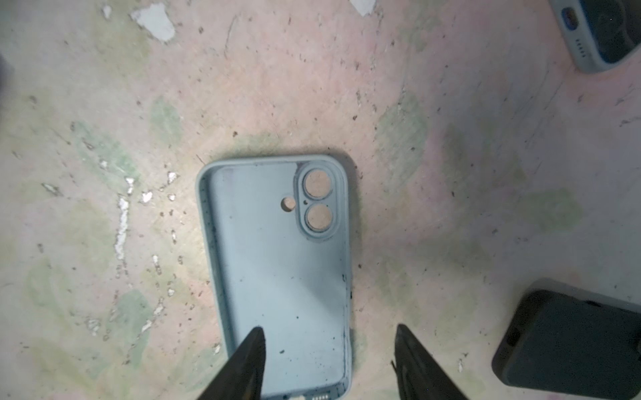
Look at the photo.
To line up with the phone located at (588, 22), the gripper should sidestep right.
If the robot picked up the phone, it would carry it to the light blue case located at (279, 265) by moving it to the left in the frame.
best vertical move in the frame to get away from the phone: down
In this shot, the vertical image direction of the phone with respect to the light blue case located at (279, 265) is up.
